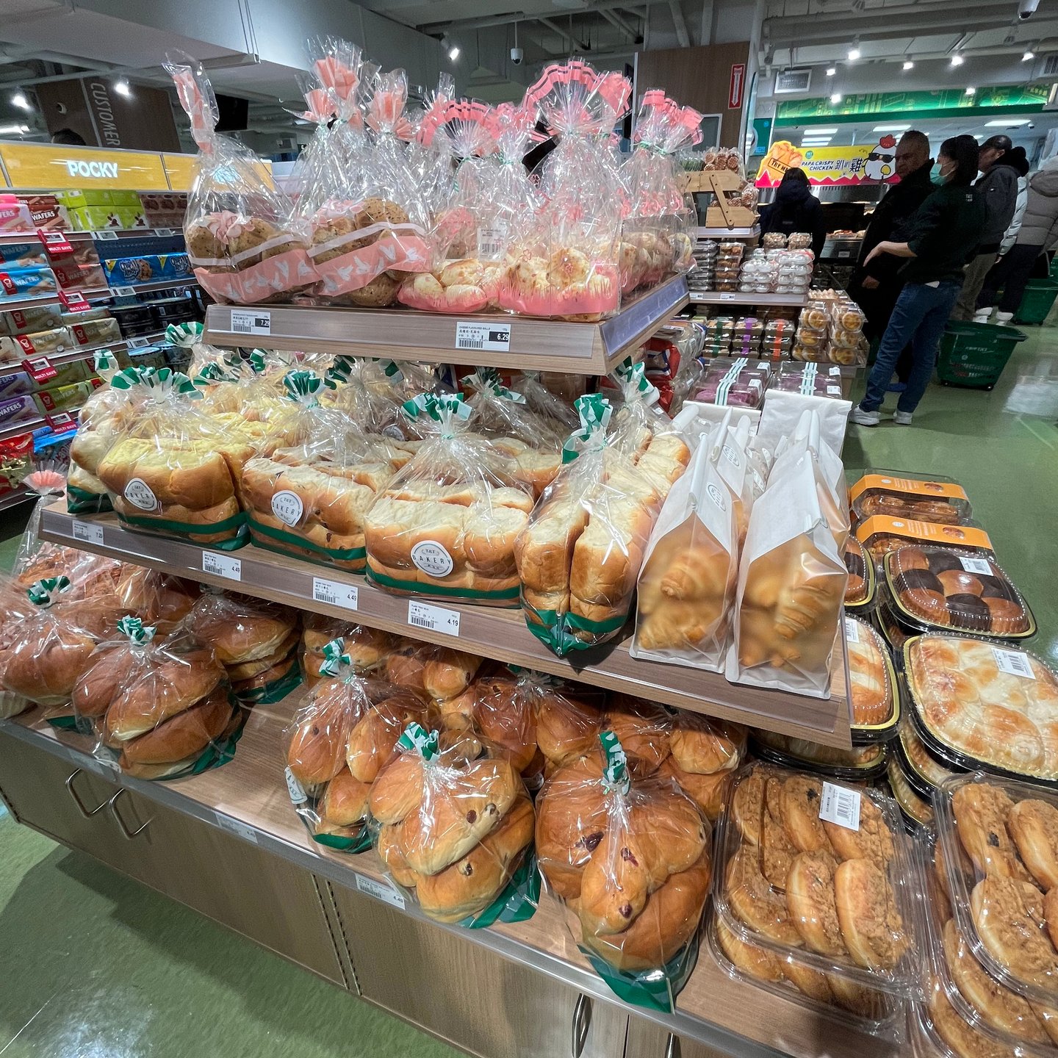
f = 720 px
**Tell me the distance from the viewpoint to the green shopping basket at [976, 353]. Give it in millimeters. No need to be exact.**
3419

**Distance from pixel [999, 757] to the plastic clamshell container at [819, 878] in millimeters? No need to be exact.**
242

**Depth comparison between pixel [206, 724] and the green ribbon bow at [589, 425]: which is farther?**
pixel [206, 724]

**How long would a straight line from the green shopping basket at [976, 353] to the green ribbon bow at [589, 425] be in millimeters? No need to be exact.**
3507

**Ranking pixel [364, 288] and the plastic clamshell container at [819, 878] by distance from the camera, which comes out farther?**
pixel [364, 288]

**Report the depth value at the cellophane wrapped bread at [625, 871]. Give it in millimeters. No need to be exact.**
634

**Would you say pixel [561, 615] lies more than 360 millimetres from where the camera is? Yes or no?**
yes

